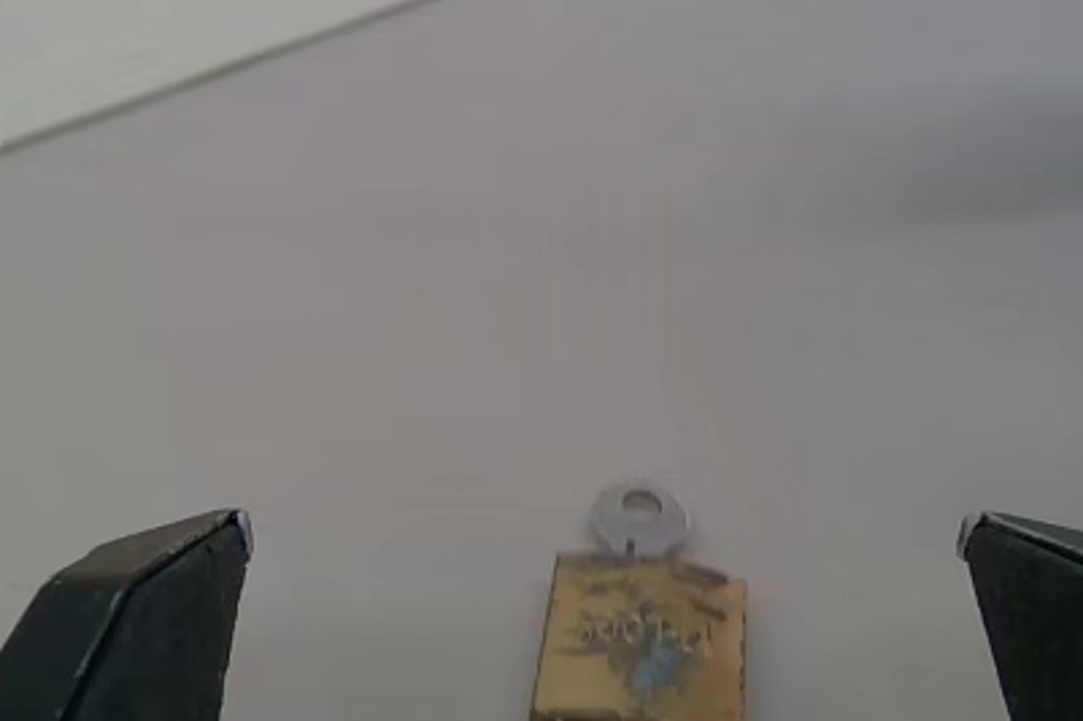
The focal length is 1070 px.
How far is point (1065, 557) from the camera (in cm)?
8.6
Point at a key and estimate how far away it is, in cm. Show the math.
Position in the image: (630, 522)
Edge pixels: (590, 518), (687, 518)
Apparent size = 687 - 590 = 97 px
Physical size ≈ 1.3 cm
Distance = focal length · physical size / apparent size = 1070 · 1.3 / 97 = 14.3 cm
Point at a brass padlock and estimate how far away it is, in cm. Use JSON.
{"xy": [644, 662], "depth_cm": 12.2}
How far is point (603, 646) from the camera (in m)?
0.123
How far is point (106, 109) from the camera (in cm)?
21.5
